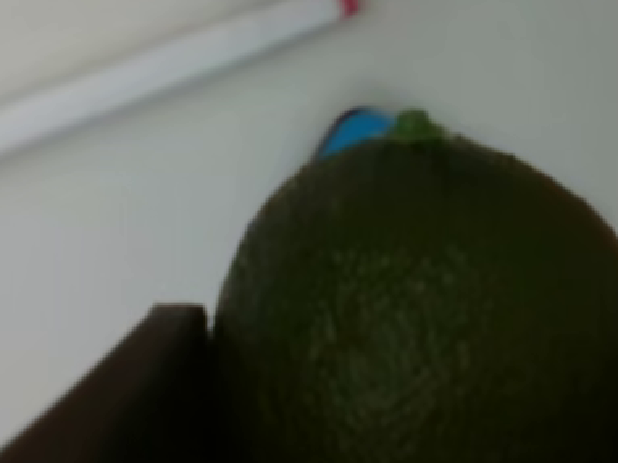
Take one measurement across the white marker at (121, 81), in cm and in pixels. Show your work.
Real size: about 1.3 cm
Endpoints: (115, 64), (130, 105)
Apparent size = sqrt((130 - 115)^2 + (105 - 64)^2) = 44 px
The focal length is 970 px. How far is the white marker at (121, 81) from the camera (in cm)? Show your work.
Distance = focal length * real size / apparent size = 970 * 1.3 / 44 = 28.7 cm
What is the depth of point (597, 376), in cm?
10.1
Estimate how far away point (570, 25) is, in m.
0.339
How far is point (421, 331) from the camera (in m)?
0.098
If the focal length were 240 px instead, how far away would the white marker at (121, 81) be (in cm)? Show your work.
Distance = focal length * real size / apparent size = 240 * 1.3 / 44 = 7.1 cm
